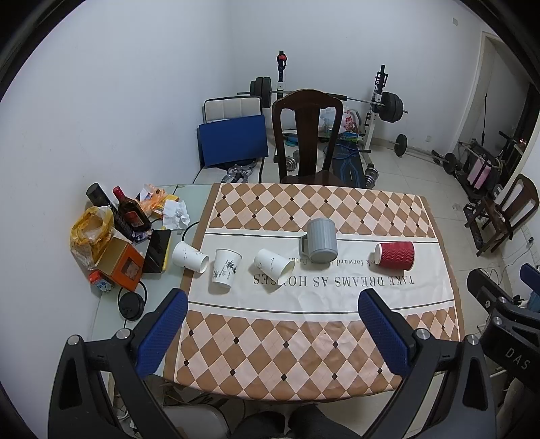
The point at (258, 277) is 0.000 m above the tabletop.
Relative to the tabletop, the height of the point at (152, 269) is 0.022 m.
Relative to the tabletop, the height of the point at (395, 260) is 0.055 m.
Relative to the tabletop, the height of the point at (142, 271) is 0.018 m.
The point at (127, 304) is 0.020 m above the tabletop.
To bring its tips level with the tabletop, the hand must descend 0.391 m.
